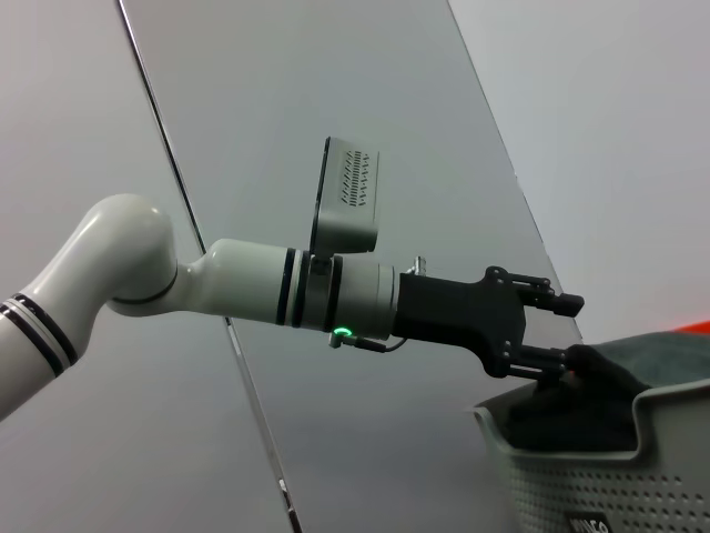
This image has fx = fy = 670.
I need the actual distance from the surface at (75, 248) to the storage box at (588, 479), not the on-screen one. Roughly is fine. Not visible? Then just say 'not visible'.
37 cm

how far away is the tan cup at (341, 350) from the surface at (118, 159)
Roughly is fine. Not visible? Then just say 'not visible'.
not visible

